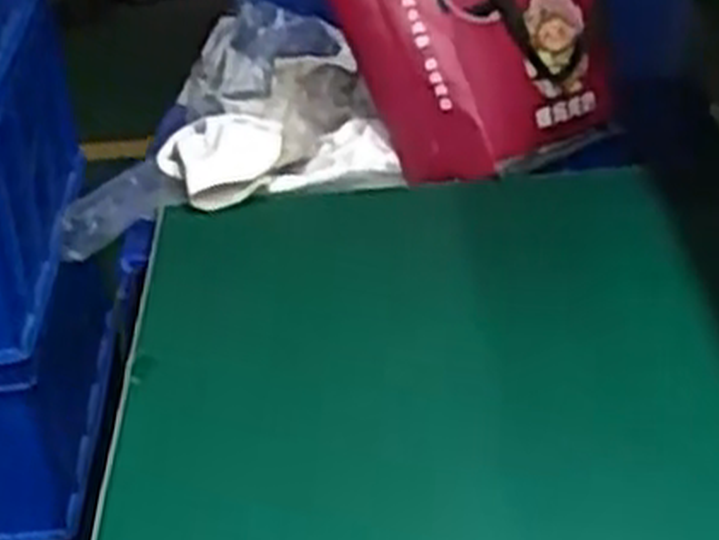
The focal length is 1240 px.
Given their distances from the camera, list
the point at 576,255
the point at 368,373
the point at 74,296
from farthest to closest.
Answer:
the point at 74,296, the point at 368,373, the point at 576,255

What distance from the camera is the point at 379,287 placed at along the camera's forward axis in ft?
3.691

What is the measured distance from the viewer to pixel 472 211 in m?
1.098

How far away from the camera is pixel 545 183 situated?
108.6 cm

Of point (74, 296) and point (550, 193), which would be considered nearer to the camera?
point (550, 193)

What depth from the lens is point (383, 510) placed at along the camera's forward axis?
1.178 meters

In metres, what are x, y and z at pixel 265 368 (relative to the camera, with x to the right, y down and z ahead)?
(-0.089, 0.093, 1.176)

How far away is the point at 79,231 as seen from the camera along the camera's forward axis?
1.155 m

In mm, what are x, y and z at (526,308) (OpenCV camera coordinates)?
(143, 34, 1087)

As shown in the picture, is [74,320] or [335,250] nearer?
[335,250]

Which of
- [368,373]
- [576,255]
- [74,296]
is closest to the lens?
[576,255]

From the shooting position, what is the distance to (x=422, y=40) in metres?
1.129

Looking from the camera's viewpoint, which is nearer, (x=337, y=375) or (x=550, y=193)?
(x=550, y=193)

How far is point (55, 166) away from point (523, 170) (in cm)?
87.3

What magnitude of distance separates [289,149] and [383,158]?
0.089 m

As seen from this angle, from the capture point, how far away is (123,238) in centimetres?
115.7

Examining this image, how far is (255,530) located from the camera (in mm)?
1223

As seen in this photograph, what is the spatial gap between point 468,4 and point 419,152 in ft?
0.469

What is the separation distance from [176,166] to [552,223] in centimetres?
33.6

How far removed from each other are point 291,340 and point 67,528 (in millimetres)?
537

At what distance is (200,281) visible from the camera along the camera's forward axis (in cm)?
112.1

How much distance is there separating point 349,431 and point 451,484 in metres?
0.115

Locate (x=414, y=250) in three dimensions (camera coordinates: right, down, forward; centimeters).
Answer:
(4.8, -1.7, 111.9)
